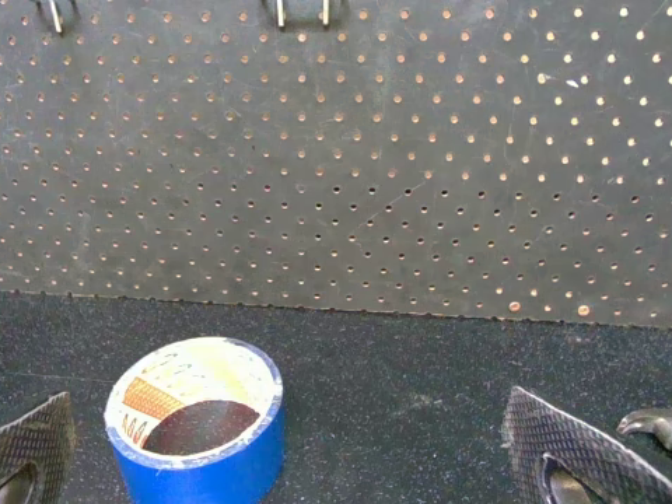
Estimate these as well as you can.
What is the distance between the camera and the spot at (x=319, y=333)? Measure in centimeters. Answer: The depth is 35.2 centimeters.
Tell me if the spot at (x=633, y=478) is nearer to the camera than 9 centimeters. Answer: Yes
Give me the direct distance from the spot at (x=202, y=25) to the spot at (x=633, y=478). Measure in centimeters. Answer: Somewhere around 31.3 centimeters.
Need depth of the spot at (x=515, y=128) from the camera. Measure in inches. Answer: Maybe 12.4 inches.
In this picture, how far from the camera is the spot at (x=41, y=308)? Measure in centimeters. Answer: I'd estimate 36.6 centimeters.
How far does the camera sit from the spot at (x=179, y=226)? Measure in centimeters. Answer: About 35.2 centimeters from the camera.
